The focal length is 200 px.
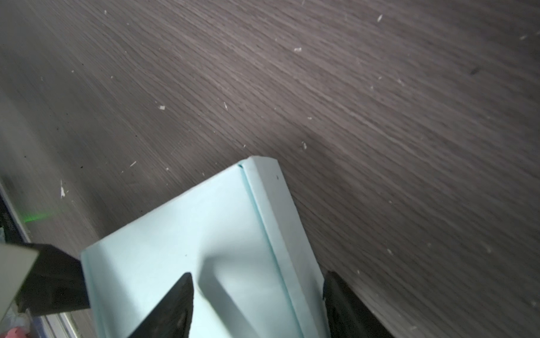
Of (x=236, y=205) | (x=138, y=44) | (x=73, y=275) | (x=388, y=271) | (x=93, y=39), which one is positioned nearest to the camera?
(x=236, y=205)

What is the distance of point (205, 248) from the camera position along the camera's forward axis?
0.299 feet

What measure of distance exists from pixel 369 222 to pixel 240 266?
0.072m

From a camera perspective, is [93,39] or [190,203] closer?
[190,203]

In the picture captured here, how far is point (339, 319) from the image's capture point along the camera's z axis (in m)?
0.082

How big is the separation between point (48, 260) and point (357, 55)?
0.229 metres

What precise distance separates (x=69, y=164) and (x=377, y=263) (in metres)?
0.312

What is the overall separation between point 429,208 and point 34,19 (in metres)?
0.443

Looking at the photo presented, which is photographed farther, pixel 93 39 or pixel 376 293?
pixel 93 39

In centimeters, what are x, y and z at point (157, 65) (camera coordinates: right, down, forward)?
(-9.5, -8.1, 16.3)

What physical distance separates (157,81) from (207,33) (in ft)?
0.192

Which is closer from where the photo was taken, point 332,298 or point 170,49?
point 332,298

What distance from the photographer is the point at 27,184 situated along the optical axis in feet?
0.845

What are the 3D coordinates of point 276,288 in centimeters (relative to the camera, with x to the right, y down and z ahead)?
(0.2, 4.5, 8.0)

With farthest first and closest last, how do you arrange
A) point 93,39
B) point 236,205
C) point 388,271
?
point 93,39, point 388,271, point 236,205

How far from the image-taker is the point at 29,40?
242 mm

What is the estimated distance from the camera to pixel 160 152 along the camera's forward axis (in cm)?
16.4

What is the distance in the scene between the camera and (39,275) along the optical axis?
12.1 cm

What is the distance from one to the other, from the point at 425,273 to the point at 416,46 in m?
0.104

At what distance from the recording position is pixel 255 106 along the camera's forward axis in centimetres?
13.2

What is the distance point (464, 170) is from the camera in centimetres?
9.6

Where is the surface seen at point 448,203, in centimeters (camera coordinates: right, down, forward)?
(8.4, 1.5, 9.8)

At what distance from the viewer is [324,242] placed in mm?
119
